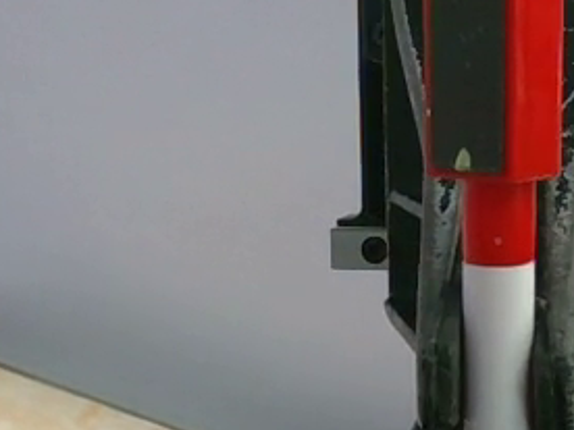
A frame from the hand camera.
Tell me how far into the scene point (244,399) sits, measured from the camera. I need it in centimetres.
79
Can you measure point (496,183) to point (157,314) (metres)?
0.70
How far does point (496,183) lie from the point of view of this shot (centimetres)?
11
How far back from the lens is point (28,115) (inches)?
31
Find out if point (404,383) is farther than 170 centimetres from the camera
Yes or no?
No
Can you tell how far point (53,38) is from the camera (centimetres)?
76
